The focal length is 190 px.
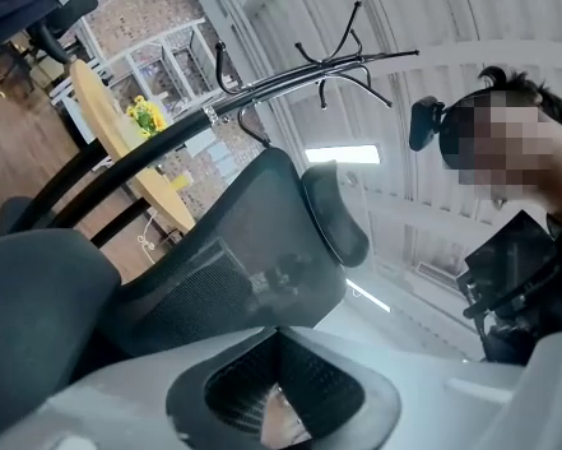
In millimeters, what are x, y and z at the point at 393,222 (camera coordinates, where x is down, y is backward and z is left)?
(-41, -2564, -1611)

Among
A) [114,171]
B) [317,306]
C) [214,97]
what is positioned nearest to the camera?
[114,171]

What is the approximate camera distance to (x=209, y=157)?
254.7 cm

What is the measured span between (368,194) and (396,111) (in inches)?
48.09

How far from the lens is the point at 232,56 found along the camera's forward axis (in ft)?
7.506

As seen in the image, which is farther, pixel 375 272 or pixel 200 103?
pixel 375 272

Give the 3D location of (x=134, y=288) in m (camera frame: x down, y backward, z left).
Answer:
(0.106, -0.264, 0.244)

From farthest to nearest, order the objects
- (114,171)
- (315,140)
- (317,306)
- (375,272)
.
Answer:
(375,272) > (315,140) > (317,306) > (114,171)

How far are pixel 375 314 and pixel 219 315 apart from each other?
13.901 ft

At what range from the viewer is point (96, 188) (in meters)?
0.290

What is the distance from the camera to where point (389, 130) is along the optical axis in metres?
1.853

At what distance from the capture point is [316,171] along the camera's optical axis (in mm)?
458

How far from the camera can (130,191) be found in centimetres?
200.3

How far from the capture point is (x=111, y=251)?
3.796 ft

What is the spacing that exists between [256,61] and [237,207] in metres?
2.998

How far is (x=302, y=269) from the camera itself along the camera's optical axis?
0.488 m

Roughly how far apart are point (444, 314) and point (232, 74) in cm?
468.8

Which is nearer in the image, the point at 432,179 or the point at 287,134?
the point at 432,179

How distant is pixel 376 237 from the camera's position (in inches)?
119.11

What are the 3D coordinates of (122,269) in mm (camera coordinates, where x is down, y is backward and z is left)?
(335, -1181, 1191)

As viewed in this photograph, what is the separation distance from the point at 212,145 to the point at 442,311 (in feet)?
13.356

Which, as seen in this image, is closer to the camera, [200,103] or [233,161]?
[200,103]

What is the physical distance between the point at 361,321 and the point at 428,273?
2.101 meters
